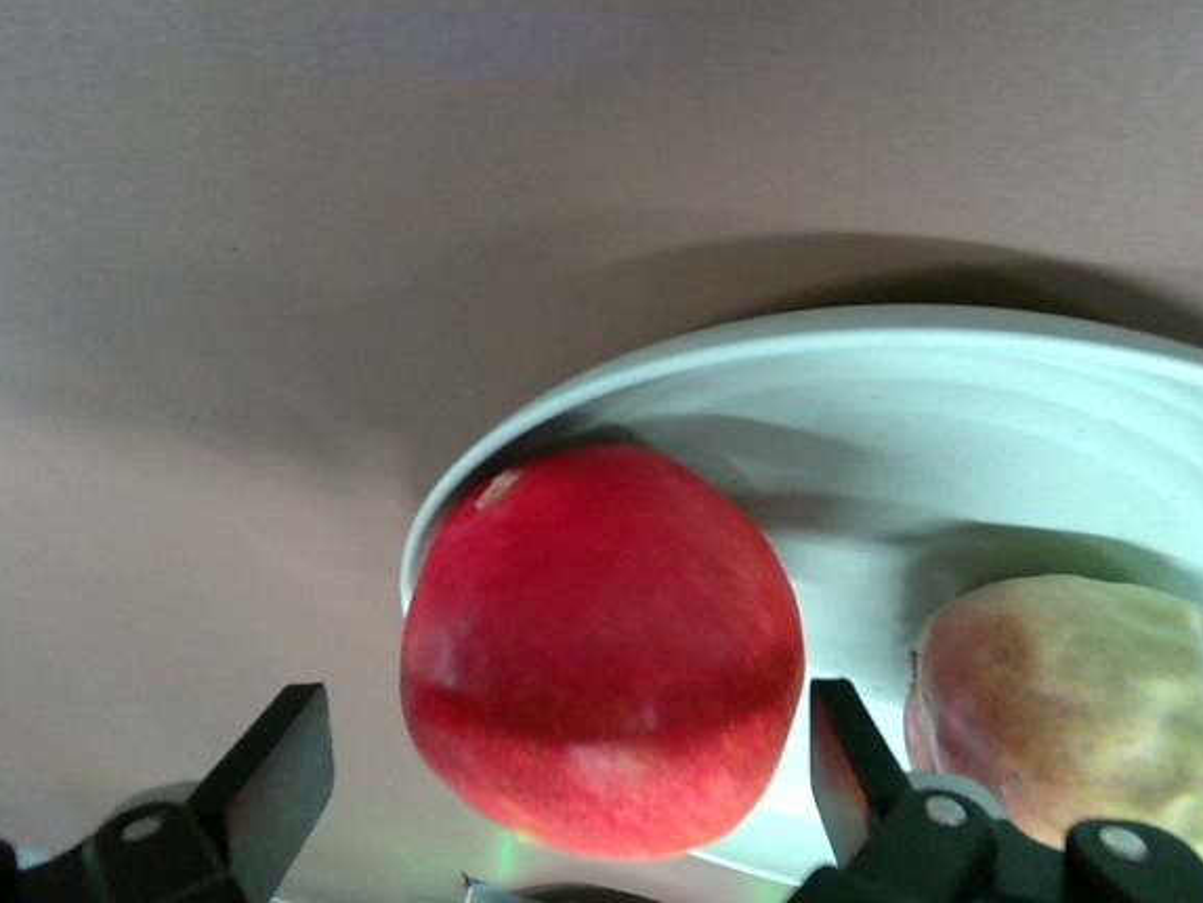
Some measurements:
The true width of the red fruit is 7.3 cm.
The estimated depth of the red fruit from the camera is 13.1 cm.
